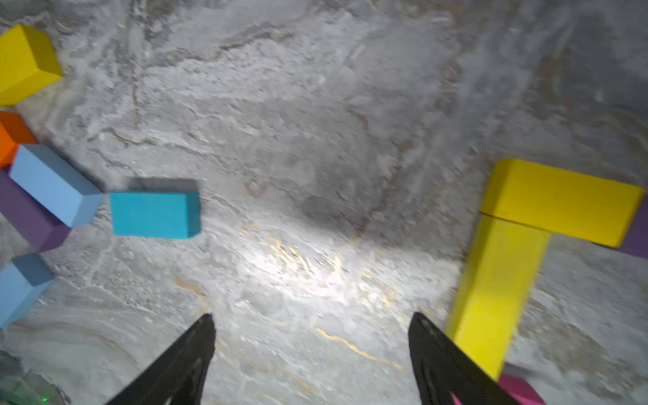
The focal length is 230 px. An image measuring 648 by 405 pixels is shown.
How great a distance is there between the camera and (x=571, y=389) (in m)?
0.145

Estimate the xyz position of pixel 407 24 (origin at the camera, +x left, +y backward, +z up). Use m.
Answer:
(-0.056, -0.136, 0.097)

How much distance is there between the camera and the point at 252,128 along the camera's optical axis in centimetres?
15.3

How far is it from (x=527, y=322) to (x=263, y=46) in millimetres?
236

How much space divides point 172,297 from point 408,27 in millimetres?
240

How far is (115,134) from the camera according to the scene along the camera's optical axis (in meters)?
0.166

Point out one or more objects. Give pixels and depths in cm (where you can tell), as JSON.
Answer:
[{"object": "magenta block", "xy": [519, 388], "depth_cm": 14.1}, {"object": "long yellow block", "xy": [498, 280], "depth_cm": 12.9}, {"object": "purple block", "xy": [636, 235]}, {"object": "short yellow block", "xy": [560, 200], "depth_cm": 11.9}]

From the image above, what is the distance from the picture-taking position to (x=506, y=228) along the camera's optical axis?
0.125 m

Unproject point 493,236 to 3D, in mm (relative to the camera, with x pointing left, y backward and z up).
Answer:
(-101, -127, -20)

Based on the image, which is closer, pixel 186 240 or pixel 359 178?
pixel 359 178

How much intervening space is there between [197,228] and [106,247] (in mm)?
88

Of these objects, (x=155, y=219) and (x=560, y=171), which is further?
(x=155, y=219)

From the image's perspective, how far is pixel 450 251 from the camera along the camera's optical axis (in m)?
0.145

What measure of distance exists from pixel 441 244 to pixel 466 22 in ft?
0.405

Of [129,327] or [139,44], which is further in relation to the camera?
[129,327]

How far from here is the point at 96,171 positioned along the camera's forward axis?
0.172 meters

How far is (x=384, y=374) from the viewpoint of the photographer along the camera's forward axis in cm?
16.0

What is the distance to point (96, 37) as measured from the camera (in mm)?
160
